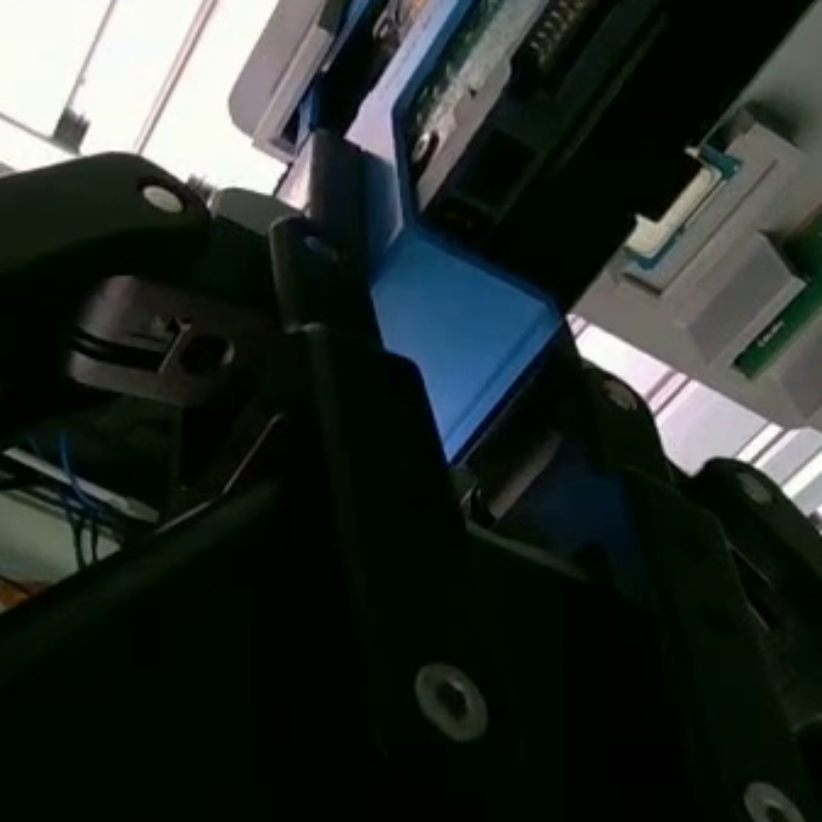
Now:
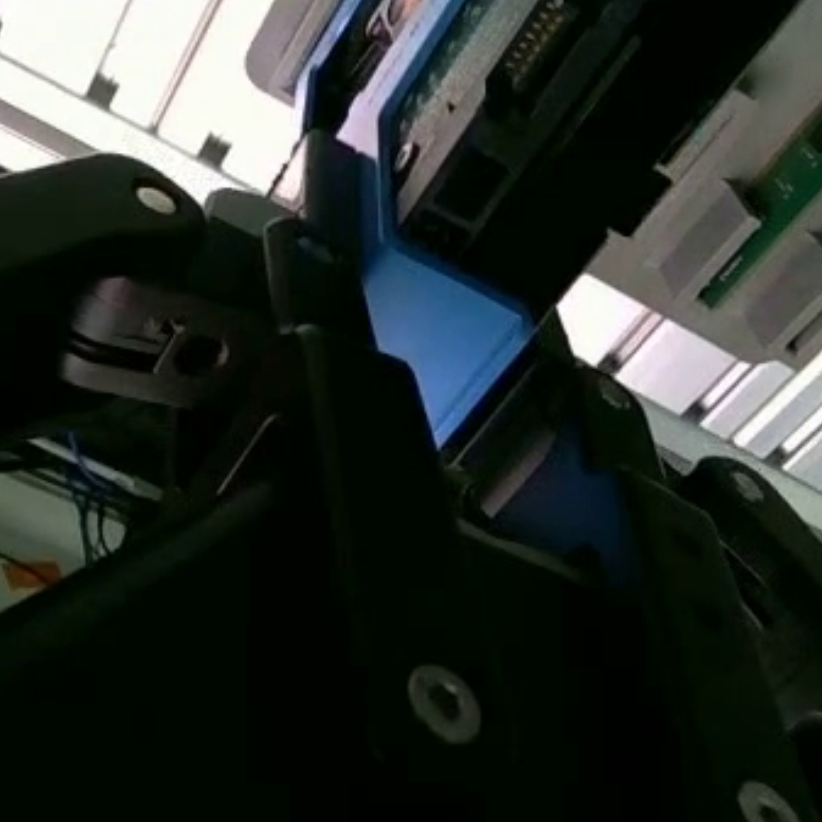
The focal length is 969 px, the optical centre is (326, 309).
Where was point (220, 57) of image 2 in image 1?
[201, 93]
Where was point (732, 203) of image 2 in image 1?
[772, 259]
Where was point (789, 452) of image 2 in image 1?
out of view
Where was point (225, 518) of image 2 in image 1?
on the gripper
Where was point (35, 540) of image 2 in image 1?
[27, 558]
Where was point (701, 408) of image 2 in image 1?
hidden
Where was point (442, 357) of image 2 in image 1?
hidden
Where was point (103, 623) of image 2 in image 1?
on the gripper
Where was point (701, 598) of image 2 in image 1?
on the gripper
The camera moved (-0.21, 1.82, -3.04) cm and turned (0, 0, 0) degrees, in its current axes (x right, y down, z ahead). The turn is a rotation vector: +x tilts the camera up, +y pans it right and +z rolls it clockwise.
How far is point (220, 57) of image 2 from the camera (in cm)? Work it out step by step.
In image 1: (201, 93)
Lens distortion: small
Corrected for the turn = (201, 93) rotated by (0, 0, 0) degrees = (201, 93)
Disparity in y = 93 - 57 = 36 px
Pixels from centre = 93 - 309 = -216 px
Depth = (focal length · move down - pixels from centre · move ahead) / disparity = (969 · 1.82 - (-216) · (-3.04)) / 36 = (1763.58 - 656.64) / 36 = 1106.94 / 36 = 30.7 cm
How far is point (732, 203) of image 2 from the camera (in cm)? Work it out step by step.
In image 1: (772, 259)
Lens distortion: small
Corrected for the turn = (772, 259) rotated by (0, 0, 0) degrees = (772, 259)
Disparity in y = 259 - 203 = 56 px
Pixels from centre = 259 - 309 = -50 px
Depth = (focal length · move down - pixels from centre · move ahead) / disparity = (969 · 1.82 - (-50) · (-3.04)) / 56 = (1763.58 - 152) / 56 = 1611.58 / 56 = 28.8 cm
